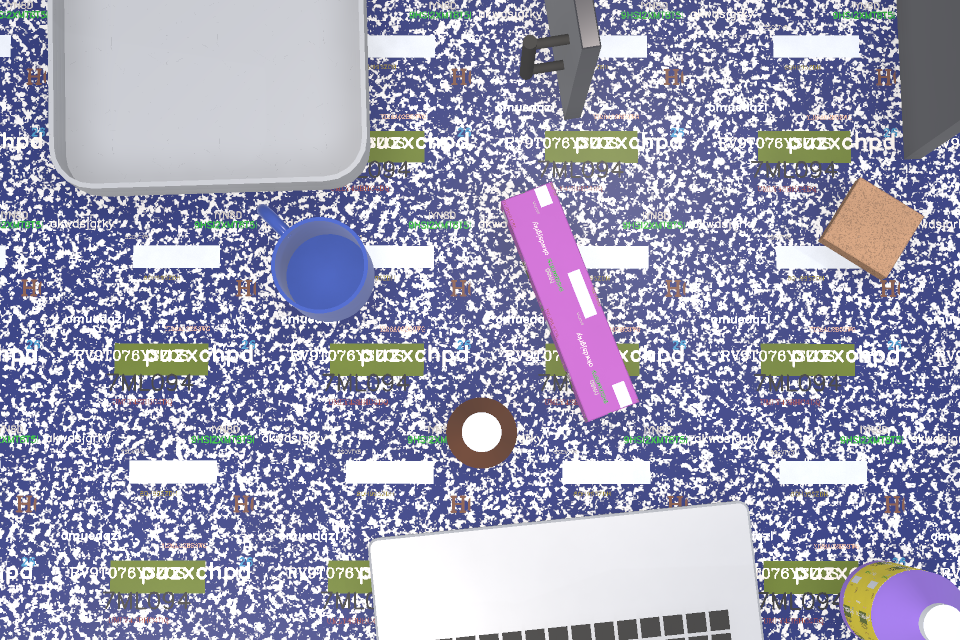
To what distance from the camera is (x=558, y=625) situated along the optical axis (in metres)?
1.355

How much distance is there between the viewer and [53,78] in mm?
1363

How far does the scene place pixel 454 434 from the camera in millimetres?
1272

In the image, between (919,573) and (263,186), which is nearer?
(919,573)

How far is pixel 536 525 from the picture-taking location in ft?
4.468

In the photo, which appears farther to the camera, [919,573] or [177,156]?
[177,156]

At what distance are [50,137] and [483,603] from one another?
0.524 m

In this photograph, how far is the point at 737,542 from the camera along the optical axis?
4.464 feet

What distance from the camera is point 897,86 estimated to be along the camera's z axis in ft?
4.608

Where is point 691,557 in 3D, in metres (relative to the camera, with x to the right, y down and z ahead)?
(0.175, 0.196, 1.360)

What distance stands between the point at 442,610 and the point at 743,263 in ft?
1.262

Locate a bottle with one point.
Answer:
(481, 433)

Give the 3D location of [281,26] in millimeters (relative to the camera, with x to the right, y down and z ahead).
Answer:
(-169, -250, 1406)

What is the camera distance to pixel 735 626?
1.355 m

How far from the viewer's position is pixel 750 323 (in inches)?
54.64

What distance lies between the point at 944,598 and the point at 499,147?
51.4cm

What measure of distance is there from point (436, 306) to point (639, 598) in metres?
0.295
